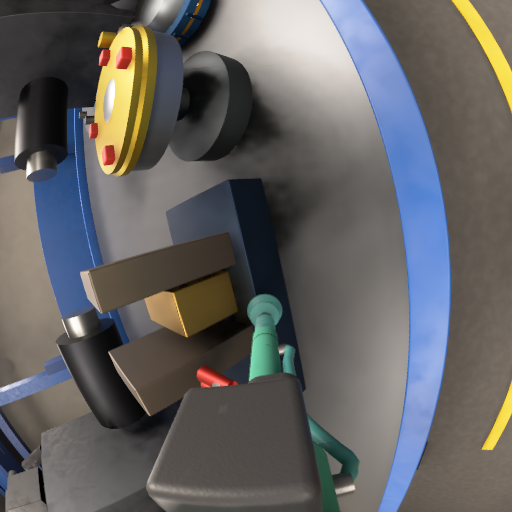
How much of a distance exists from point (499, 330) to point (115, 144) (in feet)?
4.321

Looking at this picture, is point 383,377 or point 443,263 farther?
point 383,377

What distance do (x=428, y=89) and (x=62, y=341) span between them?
1448 millimetres

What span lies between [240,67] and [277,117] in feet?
0.278

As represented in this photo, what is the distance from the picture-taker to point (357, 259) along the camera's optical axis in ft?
0.684

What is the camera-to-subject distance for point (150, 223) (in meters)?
0.502

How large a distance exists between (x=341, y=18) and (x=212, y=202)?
0.211m

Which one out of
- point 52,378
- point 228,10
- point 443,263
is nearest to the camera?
point 443,263

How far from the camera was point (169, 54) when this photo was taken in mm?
150

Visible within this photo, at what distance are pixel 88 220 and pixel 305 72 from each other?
4.090ft

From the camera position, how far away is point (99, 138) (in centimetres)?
22.7

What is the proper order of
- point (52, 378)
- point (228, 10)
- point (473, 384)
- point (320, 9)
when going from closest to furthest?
point (320, 9) → point (228, 10) → point (473, 384) → point (52, 378)

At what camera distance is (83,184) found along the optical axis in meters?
1.015

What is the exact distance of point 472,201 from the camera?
648 millimetres

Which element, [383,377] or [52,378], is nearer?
[383,377]

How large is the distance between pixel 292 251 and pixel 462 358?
1150 mm

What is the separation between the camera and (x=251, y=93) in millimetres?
233

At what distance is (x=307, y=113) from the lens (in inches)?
7.89

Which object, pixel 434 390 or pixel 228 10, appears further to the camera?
pixel 228 10

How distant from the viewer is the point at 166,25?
0.237 m

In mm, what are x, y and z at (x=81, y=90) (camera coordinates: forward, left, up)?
(524, 576, 546)

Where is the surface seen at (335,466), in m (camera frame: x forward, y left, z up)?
(0.297, -0.139, -0.368)

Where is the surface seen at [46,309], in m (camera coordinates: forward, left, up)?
(2.257, 2.686, -0.686)
